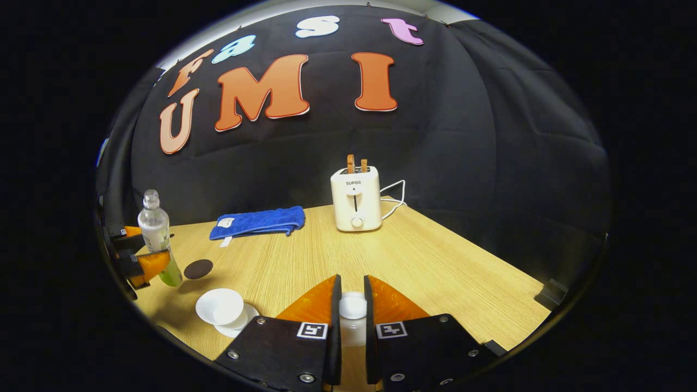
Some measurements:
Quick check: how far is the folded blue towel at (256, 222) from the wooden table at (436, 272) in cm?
54.7

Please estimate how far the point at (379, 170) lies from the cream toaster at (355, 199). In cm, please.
30.8

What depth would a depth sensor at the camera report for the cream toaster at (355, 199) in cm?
43.9

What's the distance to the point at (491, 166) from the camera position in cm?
48.1

